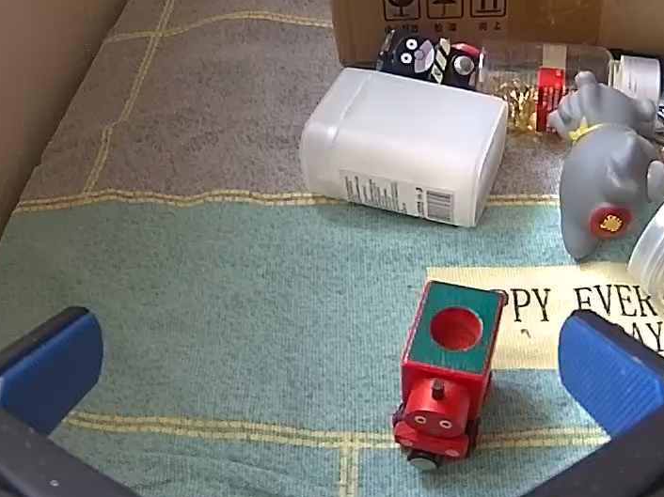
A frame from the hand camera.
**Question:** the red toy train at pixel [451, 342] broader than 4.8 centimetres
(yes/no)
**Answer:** no

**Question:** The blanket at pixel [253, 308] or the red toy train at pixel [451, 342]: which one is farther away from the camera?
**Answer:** blanket

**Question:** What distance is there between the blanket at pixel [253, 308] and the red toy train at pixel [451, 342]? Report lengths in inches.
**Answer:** 3.9

